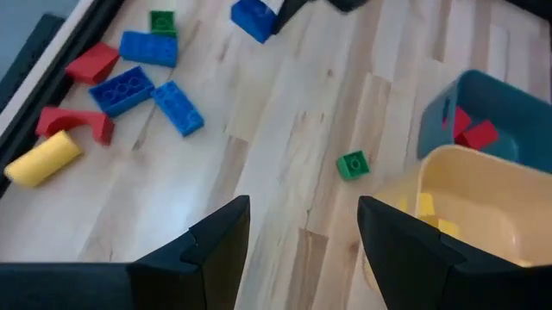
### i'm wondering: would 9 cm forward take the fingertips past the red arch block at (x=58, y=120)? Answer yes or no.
No.

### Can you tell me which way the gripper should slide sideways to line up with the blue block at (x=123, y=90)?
Left.

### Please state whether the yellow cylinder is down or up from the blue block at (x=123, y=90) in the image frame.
Down.

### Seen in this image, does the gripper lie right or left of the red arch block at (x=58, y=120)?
Right.

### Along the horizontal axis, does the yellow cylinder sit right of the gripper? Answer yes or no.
No.

